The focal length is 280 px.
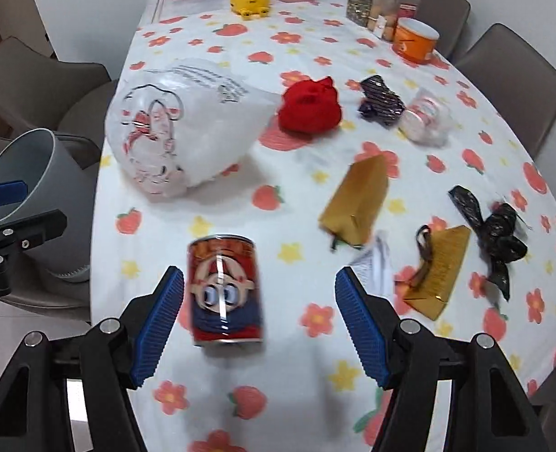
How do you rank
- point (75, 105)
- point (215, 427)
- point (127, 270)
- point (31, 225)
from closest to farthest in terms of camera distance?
point (31, 225)
point (215, 427)
point (127, 270)
point (75, 105)

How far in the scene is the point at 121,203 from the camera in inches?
12.58

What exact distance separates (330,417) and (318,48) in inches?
25.05

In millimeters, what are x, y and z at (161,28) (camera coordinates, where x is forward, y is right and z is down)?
(567, -308, -528)

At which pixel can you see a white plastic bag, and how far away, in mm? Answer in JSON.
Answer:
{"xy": [178, 136], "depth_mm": 230}

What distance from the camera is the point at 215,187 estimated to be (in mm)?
337

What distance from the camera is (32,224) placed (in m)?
0.12

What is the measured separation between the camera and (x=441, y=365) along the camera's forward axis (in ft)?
0.23

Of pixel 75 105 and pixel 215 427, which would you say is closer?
pixel 215 427

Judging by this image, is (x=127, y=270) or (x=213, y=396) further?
(x=127, y=270)

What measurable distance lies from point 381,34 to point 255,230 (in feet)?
2.03

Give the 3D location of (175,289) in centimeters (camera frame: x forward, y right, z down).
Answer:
(10.9, -4.2, 2.7)

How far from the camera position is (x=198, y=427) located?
0.700 ft

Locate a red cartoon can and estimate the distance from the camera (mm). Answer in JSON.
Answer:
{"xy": [225, 288], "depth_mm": 216}

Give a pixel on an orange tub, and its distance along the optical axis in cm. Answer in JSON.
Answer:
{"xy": [414, 41], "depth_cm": 47.4}

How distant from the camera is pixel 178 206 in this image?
32.3 centimetres

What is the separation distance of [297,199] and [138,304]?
0.866 ft

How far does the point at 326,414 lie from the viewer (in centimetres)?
22.7

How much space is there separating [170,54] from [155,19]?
301mm

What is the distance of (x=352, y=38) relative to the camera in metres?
0.55
